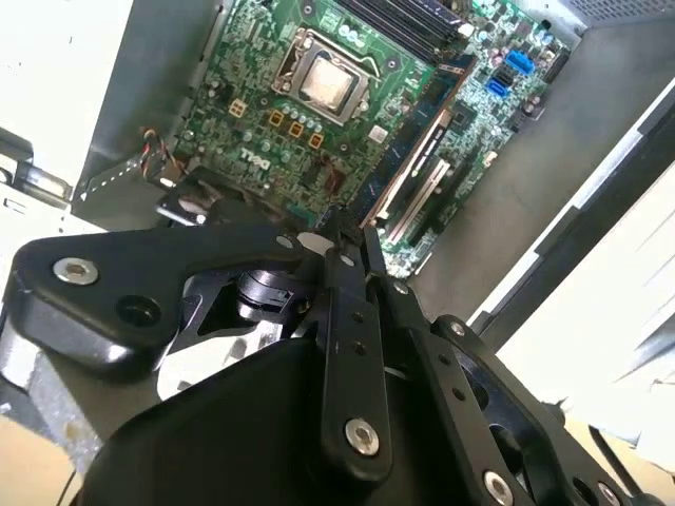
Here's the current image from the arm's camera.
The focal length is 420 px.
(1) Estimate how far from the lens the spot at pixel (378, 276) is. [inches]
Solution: About 5.0 inches.
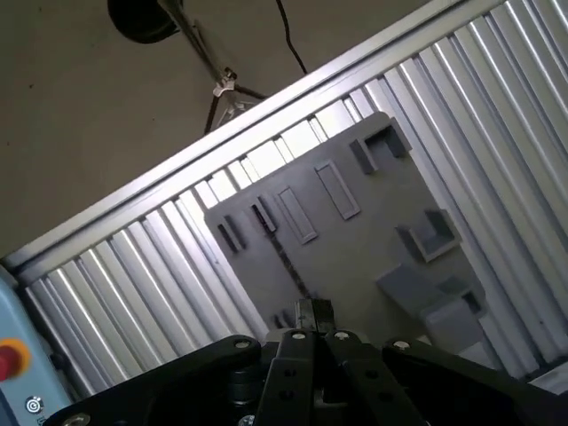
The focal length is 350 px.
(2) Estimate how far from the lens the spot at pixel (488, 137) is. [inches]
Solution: About 13.6 inches.
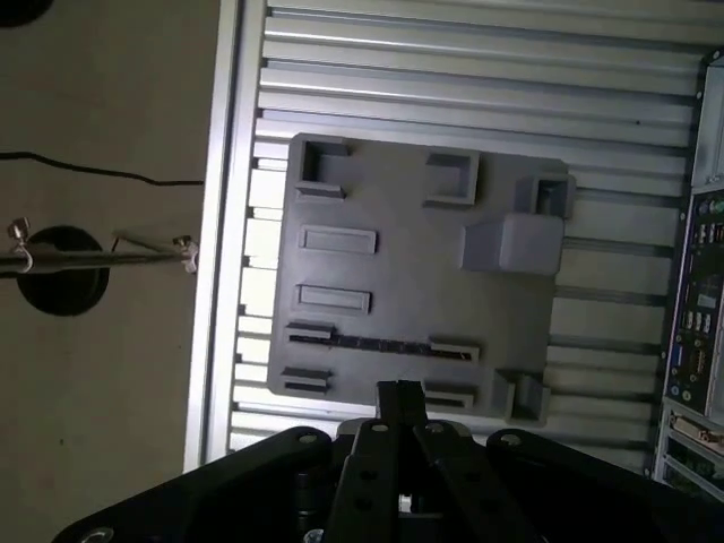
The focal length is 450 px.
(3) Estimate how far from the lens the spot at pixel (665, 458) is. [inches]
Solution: About 13.2 inches.
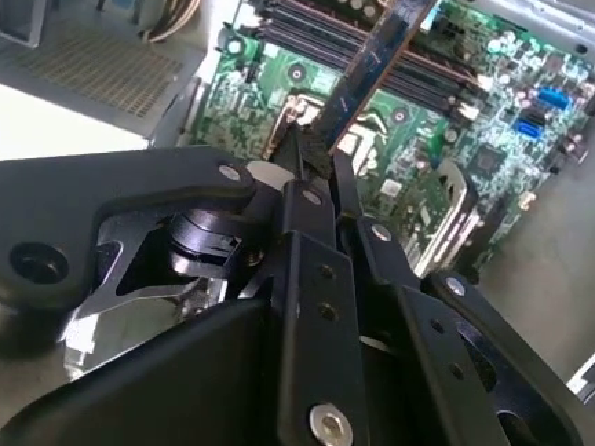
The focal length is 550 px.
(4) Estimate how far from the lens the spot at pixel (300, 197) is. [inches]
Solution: About 4.6 inches.
